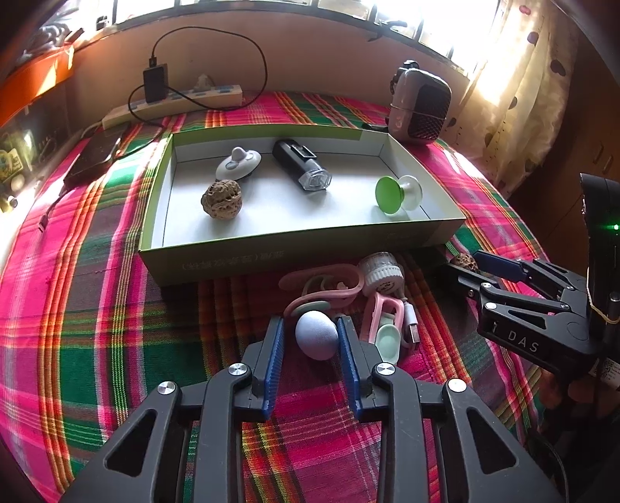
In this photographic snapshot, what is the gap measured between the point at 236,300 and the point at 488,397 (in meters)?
0.190

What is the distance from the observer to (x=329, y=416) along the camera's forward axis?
0.343ft

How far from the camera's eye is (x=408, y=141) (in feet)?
1.076

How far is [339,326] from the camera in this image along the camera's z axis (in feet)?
0.368

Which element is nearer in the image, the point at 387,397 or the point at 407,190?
the point at 387,397

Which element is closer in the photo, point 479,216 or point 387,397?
point 387,397

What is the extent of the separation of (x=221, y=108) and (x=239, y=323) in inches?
14.11

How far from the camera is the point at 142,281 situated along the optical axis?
12.7 cm

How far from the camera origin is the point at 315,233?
129 millimetres

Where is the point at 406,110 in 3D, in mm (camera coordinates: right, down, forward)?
(144, -228, 284)

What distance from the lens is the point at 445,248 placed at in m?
0.197

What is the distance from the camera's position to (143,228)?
106mm

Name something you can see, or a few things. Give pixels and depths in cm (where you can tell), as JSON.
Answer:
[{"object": "black flashlight", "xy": [301, 165], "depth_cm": 19.2}, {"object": "dark phone", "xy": [97, 155]}, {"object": "green spool", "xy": [395, 194], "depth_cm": 18.5}, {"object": "walnut", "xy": [222, 199], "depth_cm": 14.6}, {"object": "pale lilac egg", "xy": [316, 333], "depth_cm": 11.1}, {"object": "cable", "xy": [410, 315]}]

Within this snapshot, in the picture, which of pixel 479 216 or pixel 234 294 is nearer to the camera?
pixel 234 294

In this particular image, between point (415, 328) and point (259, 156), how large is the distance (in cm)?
17.9

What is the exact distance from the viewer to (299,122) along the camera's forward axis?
30.6 cm

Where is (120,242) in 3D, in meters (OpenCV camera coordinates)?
(-0.143, -0.015, 0.138)

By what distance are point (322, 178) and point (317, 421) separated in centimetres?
17.8
